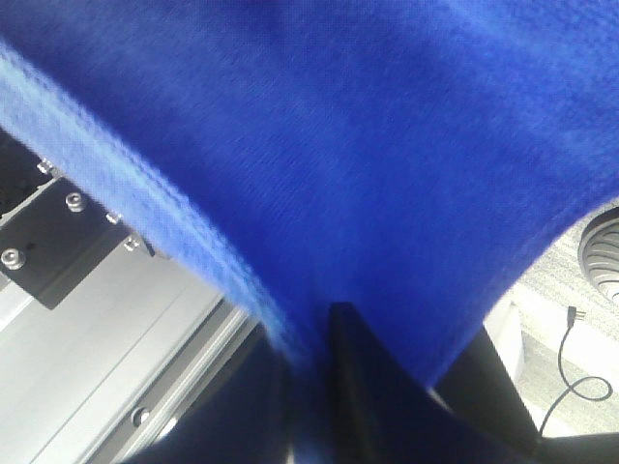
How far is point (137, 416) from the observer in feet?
0.983

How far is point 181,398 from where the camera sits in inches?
12.50

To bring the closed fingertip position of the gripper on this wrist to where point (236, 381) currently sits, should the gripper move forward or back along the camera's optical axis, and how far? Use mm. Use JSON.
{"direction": "back", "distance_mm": 37}

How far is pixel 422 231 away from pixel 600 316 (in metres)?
1.185

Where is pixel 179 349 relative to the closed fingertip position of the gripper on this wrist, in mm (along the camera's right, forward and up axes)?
(-86, 201, -58)

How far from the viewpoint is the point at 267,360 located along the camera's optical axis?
9.0 cm

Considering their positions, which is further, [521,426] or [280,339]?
[521,426]

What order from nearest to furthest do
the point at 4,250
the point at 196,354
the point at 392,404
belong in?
the point at 392,404
the point at 4,250
the point at 196,354

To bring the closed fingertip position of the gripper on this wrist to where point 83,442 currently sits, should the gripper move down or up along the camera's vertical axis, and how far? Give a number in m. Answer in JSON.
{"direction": "down", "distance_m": 0.098}

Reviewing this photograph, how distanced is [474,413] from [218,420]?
8.11 inches

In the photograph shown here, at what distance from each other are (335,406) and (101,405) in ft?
0.784

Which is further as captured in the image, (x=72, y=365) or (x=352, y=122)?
(x=72, y=365)

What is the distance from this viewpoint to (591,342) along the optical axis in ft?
3.823

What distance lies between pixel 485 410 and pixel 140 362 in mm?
202

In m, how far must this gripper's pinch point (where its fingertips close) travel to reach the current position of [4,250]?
0.192

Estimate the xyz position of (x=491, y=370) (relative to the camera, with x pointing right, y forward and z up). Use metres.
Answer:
(0.095, 0.254, -0.081)

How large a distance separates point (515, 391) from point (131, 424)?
0.729 feet

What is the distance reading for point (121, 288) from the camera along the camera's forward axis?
0.974 ft

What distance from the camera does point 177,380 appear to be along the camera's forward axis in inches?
12.48

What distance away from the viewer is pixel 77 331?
27.9cm

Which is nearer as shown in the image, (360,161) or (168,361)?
(360,161)

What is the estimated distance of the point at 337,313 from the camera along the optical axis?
0.366 ft

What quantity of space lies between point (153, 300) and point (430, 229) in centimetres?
22.8

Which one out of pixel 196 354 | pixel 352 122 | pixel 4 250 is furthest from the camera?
pixel 196 354

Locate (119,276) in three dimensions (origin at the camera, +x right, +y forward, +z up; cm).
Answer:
(-11.6, 29.6, -3.8)

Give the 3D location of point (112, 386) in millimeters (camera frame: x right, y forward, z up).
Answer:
(-117, 291, -102)

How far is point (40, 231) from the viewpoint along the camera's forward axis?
25.1 centimetres
